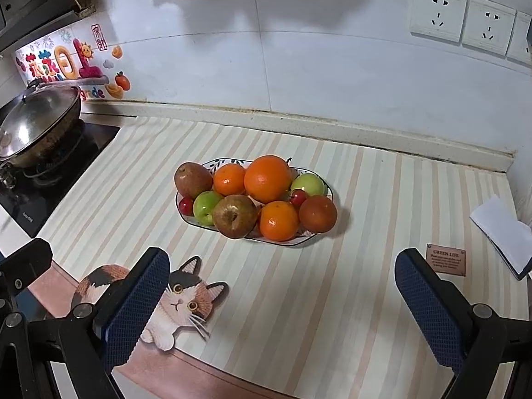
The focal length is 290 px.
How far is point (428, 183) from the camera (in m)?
0.491
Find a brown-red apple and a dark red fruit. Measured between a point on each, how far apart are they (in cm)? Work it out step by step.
Brown-red apple: pixel (235, 216), depth ~ 38.6 cm
Dark red fruit: pixel (318, 213), depth ~ 38.7 cm
Difference in the image plane ~ 11.4 cm
Depth difference = 38.7 - 38.6 = 0.1 cm
Straight-line distance = sqrt(difference in the image plane**2 + depth difference**2) = sqrt(11.4**2 + 0.1**2) = 11.4 cm
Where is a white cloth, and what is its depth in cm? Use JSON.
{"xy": [506, 233], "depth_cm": 37.2}
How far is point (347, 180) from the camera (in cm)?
51.7
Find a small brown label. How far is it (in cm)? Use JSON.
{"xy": [445, 259], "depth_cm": 38.2}
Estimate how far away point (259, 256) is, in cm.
42.5
